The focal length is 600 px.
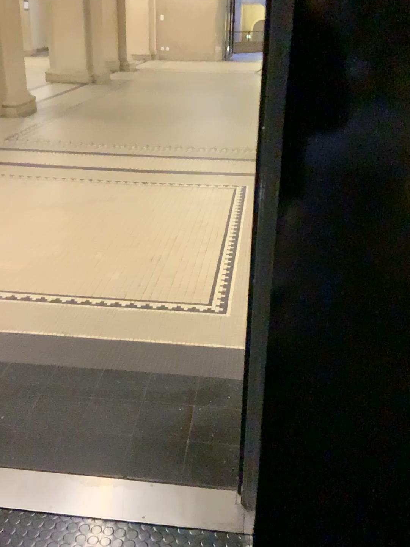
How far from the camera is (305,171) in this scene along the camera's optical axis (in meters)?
1.08

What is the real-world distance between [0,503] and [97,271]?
5.87 feet

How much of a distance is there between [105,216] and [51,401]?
225cm

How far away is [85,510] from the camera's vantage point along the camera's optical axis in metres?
1.81

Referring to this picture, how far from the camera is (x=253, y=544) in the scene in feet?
4.95

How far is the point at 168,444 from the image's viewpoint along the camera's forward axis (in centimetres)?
209

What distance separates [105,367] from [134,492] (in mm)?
749

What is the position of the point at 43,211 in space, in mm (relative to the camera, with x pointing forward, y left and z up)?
(4453, 1202, 463)

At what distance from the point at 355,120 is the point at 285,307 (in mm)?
364

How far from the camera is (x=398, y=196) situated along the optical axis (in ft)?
3.49

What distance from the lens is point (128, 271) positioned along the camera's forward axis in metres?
3.47

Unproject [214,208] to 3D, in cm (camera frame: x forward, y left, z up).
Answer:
(456, -7, 49)

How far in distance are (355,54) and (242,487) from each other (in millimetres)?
1320

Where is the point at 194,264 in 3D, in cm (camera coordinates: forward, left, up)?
(355, 7, 5)

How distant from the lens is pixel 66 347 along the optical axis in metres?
2.66

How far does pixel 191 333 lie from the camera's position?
281cm

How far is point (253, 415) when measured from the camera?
1595 mm
